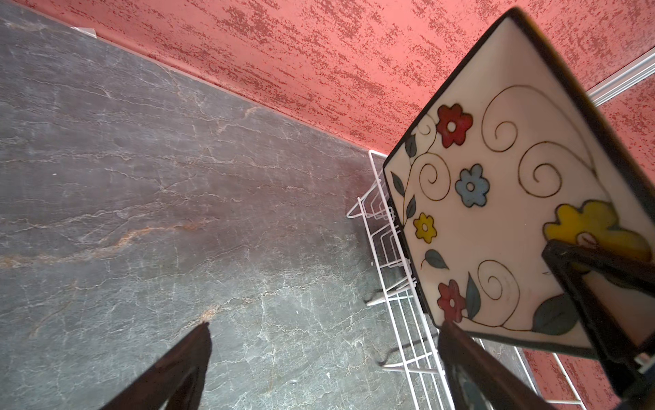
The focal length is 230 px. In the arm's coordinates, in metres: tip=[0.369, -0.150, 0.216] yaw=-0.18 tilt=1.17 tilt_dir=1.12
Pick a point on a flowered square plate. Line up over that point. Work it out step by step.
Flowered square plate: pixel (510, 169)
Going straight down, the gripper lands at: (215, 365)
Offset right in the image ≈ 0.131 m
Offset up in the image ≈ 0.106 m
Image right, in the arm's axes = (cos(yaw), sin(yaw)) = (cos(-0.18), sin(-0.18)) = (0.984, -0.179)
Image up, in the arm's axes = (-sin(yaw), cos(yaw)) = (0.179, 0.984)
Move = offset right · image right + offset up · image up = 0.131 · (0.984, -0.179) + 0.106 · (0.179, 0.984) = (0.148, 0.081) m
New position = tip + move = (0.369, -0.150) + (0.148, 0.081) = (0.517, -0.069) m
Length of the move = √(0.148² + 0.081²) = 0.169 m
Lined up before moving (within 0.02 m)? 0.169 ≥ 0.02, so no
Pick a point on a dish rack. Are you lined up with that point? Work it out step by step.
Dish rack: pixel (424, 386)
Going straight down, the gripper lands at: (215, 365)
Offset right in the image ≈ 0.302 m
Offset up in the image ≈ -0.020 m
Image right, in the arm's axes = (cos(yaw), sin(yaw)) = (cos(-0.18), sin(-0.18)) = (0.984, -0.179)
Image up, in the arm's axes = (-sin(yaw), cos(yaw)) = (0.179, 0.984)
Move = offset right · image right + offset up · image up = 0.302 · (0.984, -0.179) + (-0.020) · (0.179, 0.984) = (0.294, -0.074) m
New position = tip + move = (0.369, -0.150) + (0.294, -0.074) = (0.663, -0.224) m
Length of the move = √(0.294² + (-0.074)²) = 0.303 m
Lined up (within 0.02 m)? 0.303 ≥ 0.02, so no
